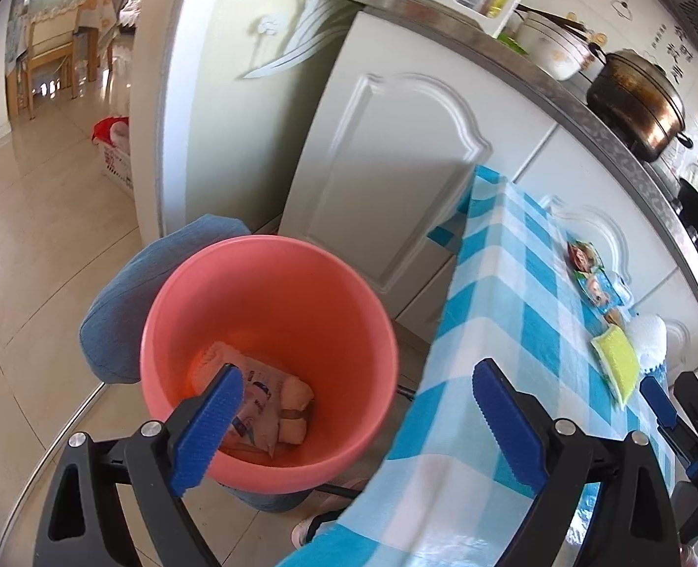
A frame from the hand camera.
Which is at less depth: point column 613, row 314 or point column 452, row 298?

point column 452, row 298

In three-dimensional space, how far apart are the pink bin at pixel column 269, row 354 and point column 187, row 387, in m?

0.143

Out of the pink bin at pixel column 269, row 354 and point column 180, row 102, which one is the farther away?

pink bin at pixel column 269, row 354

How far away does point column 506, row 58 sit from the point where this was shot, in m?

0.320

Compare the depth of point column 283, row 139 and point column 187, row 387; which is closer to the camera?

point column 187, row 387

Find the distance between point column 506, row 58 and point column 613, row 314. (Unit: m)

0.427

